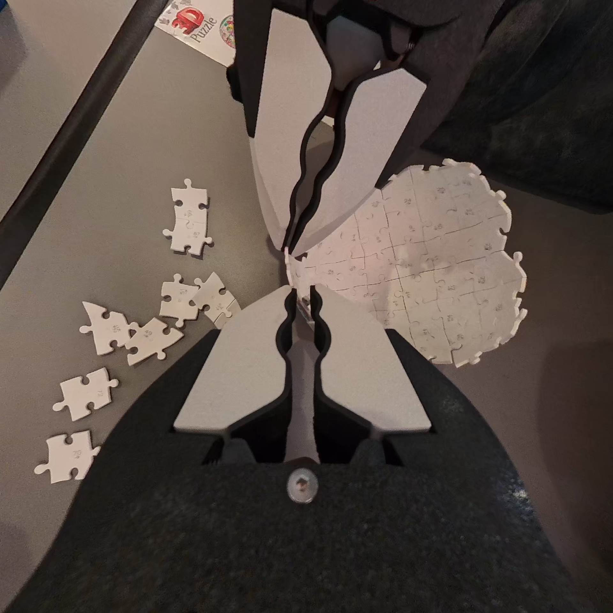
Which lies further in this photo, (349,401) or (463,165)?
(463,165)

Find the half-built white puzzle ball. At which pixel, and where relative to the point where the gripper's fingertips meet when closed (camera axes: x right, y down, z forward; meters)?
(431, 265), offset (0.098, -0.022, 0.056)

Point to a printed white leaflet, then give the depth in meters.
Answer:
(199,30), 0.249 meters

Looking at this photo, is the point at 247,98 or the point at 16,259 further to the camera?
the point at 16,259

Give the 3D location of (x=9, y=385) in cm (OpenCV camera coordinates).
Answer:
(-20.3, 5.4, 17.6)

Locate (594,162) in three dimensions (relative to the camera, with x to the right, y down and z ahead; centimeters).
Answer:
(28.0, -13.9, 25.0)

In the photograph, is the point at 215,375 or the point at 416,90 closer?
the point at 215,375

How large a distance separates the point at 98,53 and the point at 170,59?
2.34 inches

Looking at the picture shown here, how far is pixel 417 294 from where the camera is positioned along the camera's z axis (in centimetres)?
20.7

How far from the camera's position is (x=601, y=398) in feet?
0.824

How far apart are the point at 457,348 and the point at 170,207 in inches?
9.56

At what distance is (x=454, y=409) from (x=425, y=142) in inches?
11.33

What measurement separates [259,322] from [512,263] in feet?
0.497

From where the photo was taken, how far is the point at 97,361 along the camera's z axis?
187mm

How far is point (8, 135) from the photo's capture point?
0.669 ft

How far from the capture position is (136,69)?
23.1 centimetres

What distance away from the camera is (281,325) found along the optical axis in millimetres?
97

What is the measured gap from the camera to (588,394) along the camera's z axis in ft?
0.819

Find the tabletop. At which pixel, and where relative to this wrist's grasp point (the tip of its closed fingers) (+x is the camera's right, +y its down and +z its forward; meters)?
(139,185), offset (-0.138, -0.091, 0.071)

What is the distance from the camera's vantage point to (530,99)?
0.229m
